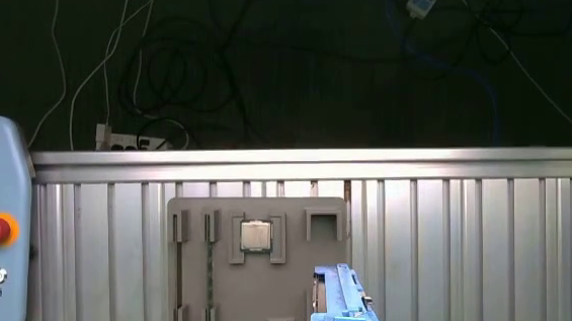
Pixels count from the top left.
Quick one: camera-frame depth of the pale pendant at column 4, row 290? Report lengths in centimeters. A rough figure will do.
I'd say 43 cm.
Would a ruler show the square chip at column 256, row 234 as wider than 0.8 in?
yes
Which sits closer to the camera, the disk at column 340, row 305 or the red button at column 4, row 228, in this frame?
The disk is closer.
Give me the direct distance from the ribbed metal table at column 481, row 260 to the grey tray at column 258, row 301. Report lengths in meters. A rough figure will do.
The distance is about 0.27 m.
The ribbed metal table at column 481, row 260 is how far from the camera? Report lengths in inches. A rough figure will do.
Roughly 19 in from the viewpoint.
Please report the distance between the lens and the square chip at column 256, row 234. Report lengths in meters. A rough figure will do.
Close to 0.46 m.
